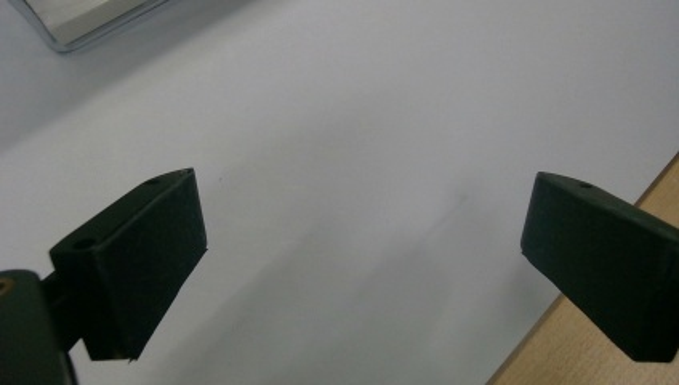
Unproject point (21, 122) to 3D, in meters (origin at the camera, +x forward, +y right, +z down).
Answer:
(0.170, -0.157, -0.035)

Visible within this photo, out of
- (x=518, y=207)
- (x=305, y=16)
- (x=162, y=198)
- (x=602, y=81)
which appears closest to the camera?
(x=162, y=198)

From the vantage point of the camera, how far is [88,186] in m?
0.15

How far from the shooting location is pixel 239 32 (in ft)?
0.63

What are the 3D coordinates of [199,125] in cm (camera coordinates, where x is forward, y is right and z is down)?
(16.2, -6.6, -3.1)

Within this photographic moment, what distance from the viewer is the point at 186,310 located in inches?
4.85

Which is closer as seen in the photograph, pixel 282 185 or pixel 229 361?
pixel 229 361

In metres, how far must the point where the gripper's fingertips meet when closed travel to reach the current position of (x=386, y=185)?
0.03

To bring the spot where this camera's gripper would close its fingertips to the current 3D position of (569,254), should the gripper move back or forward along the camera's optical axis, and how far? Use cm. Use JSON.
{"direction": "back", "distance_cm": 3.3}

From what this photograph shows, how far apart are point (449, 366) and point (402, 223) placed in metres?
0.05

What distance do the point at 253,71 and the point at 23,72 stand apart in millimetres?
127

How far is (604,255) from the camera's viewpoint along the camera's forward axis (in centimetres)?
7.0

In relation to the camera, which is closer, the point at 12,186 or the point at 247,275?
the point at 247,275

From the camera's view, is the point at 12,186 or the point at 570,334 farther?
the point at 12,186

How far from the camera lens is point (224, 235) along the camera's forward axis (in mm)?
136

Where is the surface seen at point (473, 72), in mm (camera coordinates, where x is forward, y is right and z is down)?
(168, 65, -58)

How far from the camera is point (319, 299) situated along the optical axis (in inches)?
4.82

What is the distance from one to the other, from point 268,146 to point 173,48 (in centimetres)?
8.9

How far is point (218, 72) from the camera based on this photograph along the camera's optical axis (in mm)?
178

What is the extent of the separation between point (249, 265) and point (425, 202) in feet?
0.24

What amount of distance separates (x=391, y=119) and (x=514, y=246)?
7.4 centimetres

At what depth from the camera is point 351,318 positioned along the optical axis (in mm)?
119

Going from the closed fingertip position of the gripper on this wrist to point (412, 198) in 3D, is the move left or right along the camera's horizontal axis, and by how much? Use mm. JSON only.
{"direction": "right", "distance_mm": 19}

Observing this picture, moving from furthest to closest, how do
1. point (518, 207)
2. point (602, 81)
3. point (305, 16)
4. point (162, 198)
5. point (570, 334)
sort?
point (305, 16) → point (602, 81) → point (518, 207) → point (570, 334) → point (162, 198)

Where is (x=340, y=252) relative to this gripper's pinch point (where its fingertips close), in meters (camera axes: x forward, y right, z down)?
(0.019, -0.010, 0.020)

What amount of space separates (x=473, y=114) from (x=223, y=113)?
11.6cm

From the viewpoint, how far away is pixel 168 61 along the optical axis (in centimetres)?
18.4
